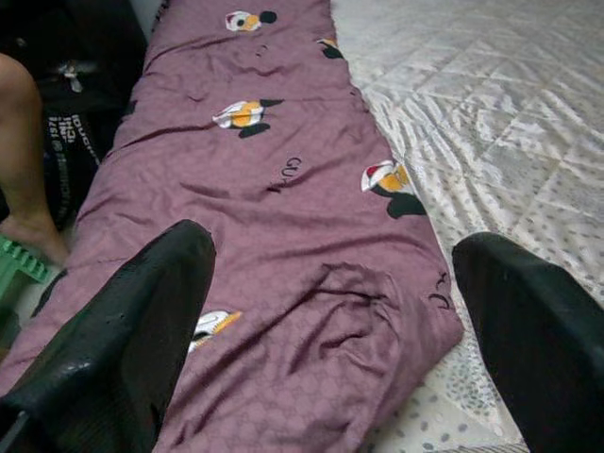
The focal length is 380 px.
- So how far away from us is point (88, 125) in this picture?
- 1.048 meters.
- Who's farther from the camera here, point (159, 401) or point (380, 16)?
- Point (380, 16) lies farther out.
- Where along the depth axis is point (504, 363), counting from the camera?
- Around 0.081 meters.
